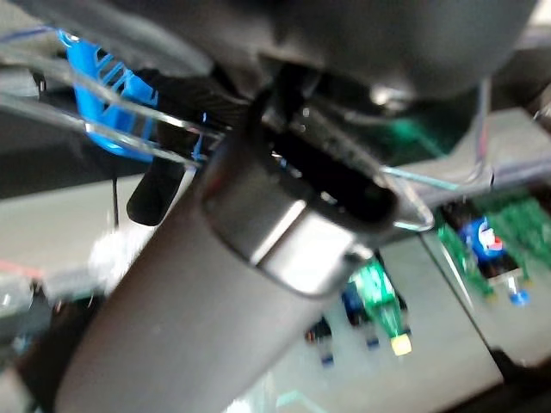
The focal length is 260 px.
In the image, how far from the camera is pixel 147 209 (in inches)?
4.91

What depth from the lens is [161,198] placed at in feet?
0.421

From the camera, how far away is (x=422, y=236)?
28.89 inches

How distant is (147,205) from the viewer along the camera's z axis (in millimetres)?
125

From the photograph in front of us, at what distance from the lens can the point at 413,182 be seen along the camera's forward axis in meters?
0.475

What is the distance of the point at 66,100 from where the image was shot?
1.646 ft

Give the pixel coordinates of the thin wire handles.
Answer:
(129, 144)

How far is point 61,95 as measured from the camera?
1.625 ft
